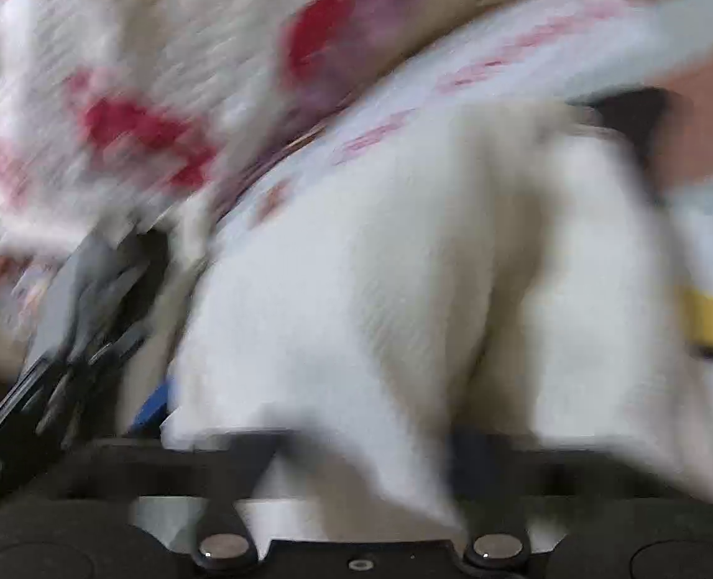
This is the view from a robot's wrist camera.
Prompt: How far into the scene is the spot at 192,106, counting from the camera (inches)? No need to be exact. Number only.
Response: 19

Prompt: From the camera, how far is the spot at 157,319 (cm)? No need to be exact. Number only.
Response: 55

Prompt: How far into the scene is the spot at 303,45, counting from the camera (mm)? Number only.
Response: 399

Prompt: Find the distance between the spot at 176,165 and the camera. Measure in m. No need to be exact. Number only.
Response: 0.60

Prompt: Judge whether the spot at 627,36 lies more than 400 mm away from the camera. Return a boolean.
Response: false

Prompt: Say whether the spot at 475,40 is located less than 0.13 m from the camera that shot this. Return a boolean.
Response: false

